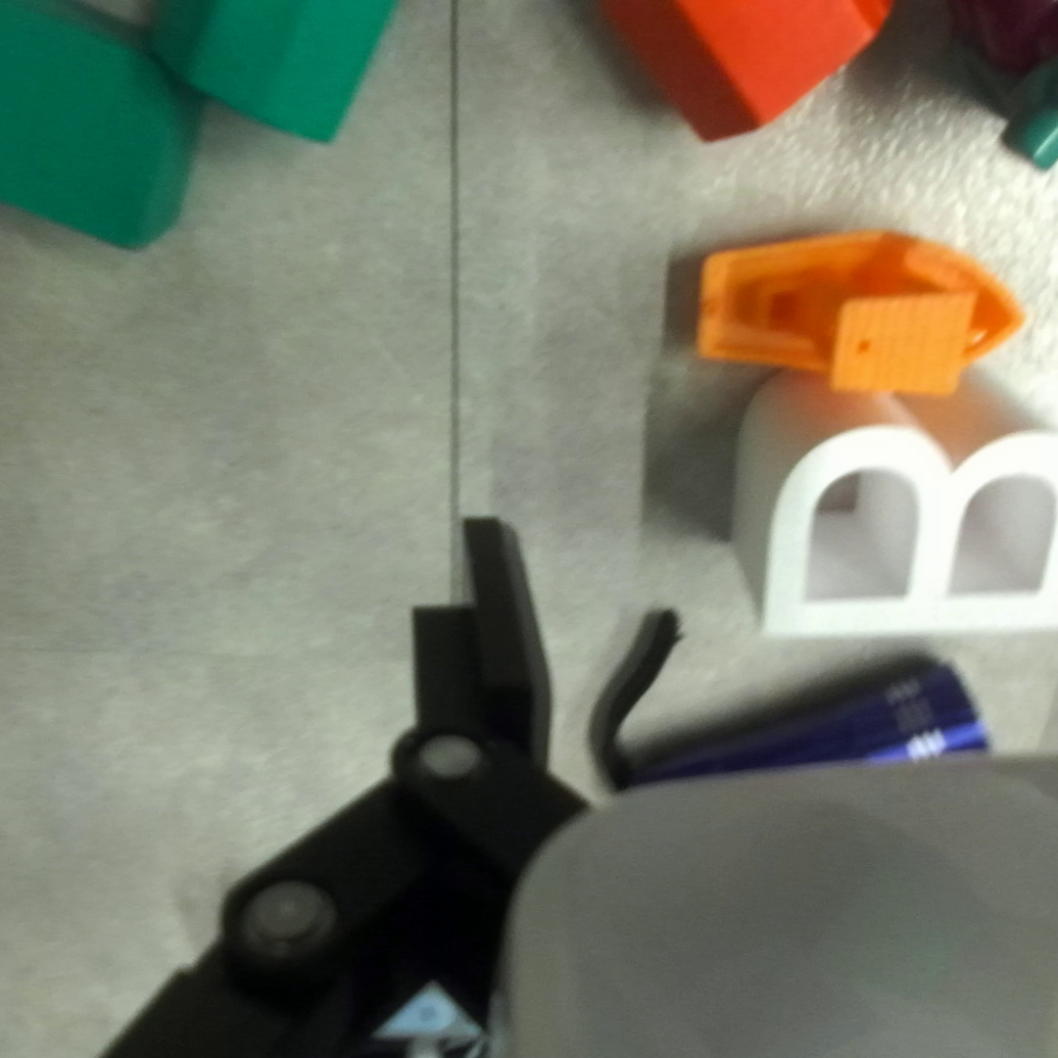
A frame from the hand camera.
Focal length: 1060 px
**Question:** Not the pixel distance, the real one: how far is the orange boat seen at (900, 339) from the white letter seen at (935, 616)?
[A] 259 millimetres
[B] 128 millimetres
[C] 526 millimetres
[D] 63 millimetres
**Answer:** [D] 63 millimetres

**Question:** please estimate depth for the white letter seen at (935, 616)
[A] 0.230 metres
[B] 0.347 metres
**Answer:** [A] 0.230 metres

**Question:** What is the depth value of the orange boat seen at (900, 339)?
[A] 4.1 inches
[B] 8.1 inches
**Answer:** [B] 8.1 inches

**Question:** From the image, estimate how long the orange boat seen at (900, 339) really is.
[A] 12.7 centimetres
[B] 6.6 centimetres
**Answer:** [B] 6.6 centimetres

